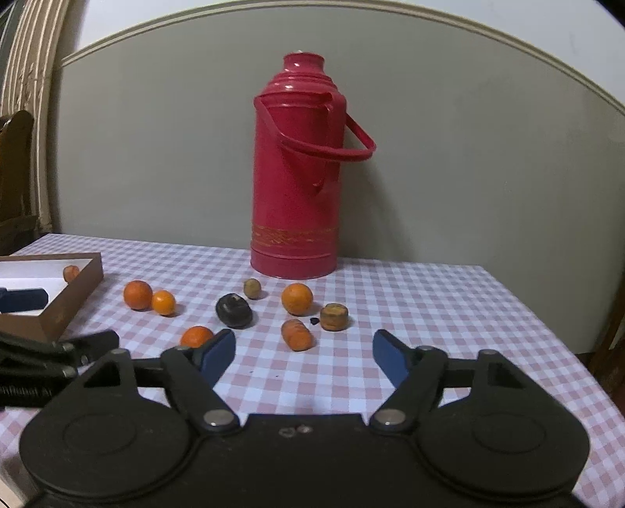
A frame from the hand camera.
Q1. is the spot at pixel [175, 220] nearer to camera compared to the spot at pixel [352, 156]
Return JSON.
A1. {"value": false}

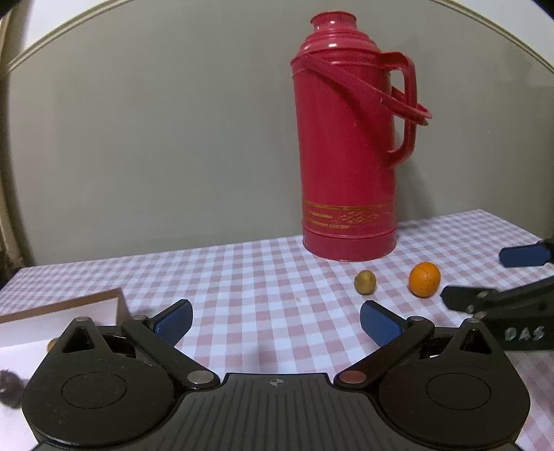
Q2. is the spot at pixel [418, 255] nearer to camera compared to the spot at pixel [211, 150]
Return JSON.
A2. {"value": true}

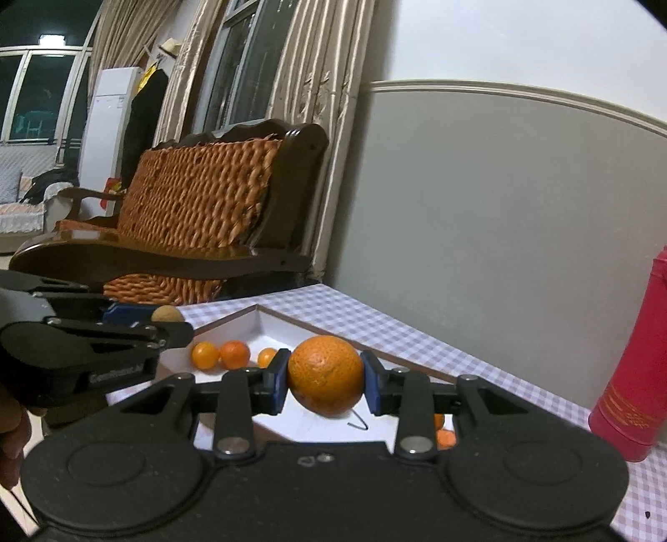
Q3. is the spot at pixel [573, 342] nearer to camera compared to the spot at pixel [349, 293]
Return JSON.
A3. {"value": true}

